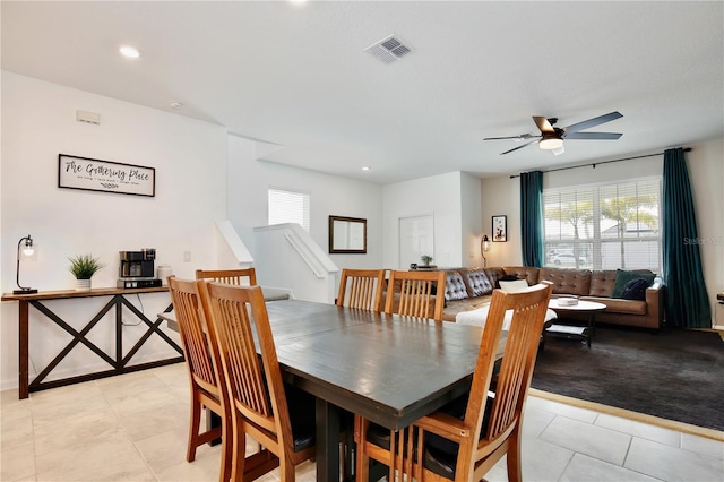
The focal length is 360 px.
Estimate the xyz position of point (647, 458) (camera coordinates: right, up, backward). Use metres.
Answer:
(1.54, -1.17, -1.93)

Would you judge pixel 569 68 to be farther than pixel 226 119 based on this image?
No

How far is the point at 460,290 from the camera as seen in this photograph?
5.41 m

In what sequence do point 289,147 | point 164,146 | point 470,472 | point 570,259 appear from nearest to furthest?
point 470,472, point 164,146, point 289,147, point 570,259

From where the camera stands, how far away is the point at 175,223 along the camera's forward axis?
401cm

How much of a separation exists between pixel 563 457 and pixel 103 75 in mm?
4442

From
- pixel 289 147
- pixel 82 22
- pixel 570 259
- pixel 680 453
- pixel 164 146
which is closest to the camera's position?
pixel 680 453

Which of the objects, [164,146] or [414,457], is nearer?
[414,457]

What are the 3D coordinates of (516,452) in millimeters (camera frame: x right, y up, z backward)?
(626, -856, -1450)

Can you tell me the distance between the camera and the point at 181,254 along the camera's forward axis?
4020 millimetres

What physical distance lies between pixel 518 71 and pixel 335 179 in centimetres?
446

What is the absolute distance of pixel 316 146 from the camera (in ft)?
17.1

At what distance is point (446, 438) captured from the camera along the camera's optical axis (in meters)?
1.16

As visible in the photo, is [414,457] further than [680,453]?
No

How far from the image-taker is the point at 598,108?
3.84m

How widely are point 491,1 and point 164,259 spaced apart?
379cm

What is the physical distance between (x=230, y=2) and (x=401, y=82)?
1.57m

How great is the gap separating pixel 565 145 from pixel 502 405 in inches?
199

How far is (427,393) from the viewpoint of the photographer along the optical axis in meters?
0.98

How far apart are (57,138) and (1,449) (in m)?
2.59

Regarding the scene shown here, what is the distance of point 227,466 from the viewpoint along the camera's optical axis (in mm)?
1604

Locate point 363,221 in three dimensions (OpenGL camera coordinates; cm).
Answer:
(4, 42, -763)

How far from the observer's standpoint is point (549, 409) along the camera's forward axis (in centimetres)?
255
